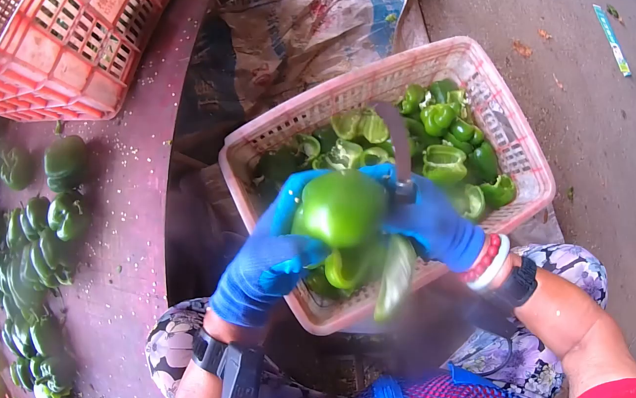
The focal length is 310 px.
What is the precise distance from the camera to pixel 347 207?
0.23 meters

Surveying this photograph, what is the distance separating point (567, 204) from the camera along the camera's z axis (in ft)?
2.28

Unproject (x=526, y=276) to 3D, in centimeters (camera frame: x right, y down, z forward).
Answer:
(21.3, 7.9, 25.3)

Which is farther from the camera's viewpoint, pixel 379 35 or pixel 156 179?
pixel 379 35

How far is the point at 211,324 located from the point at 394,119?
0.851ft

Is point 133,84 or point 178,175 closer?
point 133,84

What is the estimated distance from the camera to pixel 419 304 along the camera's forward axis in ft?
2.27

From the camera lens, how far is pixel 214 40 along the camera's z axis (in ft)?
2.47

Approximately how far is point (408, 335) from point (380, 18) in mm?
886

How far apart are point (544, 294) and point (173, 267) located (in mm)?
756

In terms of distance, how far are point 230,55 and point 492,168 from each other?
2.381 ft

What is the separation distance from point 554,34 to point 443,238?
1.09m

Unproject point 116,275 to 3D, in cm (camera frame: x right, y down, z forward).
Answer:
(-33.5, 11.3, 40.3)

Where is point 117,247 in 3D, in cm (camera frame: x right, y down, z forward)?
(-32.7, 6.9, 40.7)

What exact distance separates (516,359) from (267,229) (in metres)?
0.35

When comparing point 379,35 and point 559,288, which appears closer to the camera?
point 559,288

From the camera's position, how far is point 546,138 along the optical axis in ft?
2.35

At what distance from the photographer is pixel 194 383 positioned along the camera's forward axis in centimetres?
24.6

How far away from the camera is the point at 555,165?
713mm

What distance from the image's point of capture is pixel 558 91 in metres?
0.72

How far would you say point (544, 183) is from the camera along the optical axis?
44.4cm

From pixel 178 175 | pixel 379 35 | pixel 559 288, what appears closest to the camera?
pixel 559 288

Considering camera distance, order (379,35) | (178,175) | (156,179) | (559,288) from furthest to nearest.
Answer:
1. (379,35)
2. (178,175)
3. (156,179)
4. (559,288)
